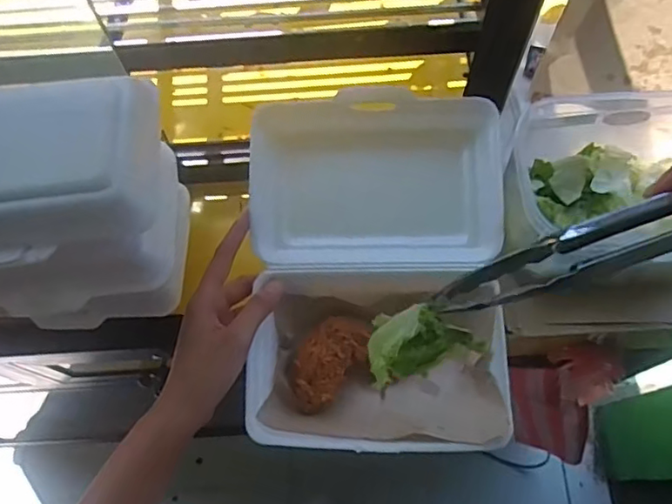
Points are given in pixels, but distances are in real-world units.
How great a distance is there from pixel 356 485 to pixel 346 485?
0.068 feet

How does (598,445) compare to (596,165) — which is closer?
(596,165)

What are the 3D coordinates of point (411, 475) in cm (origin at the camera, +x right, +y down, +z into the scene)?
(16.1, 47.7, 124.3)

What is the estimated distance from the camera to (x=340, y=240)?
0.461 metres

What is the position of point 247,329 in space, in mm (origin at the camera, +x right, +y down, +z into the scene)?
(-61, 54, 405)

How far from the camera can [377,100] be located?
465 mm

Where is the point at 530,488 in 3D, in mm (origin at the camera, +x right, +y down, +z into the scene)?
(412, 501, 1233)

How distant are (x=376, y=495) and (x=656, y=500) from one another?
1.749ft

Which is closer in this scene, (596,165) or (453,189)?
(453,189)

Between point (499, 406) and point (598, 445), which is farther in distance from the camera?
point (598, 445)

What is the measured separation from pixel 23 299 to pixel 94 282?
52 mm

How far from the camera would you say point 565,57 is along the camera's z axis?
1.961ft

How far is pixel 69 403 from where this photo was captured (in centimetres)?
139.9

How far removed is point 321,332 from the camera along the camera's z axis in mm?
439

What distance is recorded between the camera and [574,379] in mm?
636

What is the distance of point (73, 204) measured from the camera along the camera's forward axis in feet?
1.188

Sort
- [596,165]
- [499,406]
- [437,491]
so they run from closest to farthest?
[499,406]
[596,165]
[437,491]

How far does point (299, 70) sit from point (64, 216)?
32.4cm

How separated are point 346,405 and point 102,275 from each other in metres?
0.203

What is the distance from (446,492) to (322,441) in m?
0.948

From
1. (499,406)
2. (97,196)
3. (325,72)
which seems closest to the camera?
(97,196)

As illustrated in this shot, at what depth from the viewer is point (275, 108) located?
1.488ft

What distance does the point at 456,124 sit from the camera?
460mm
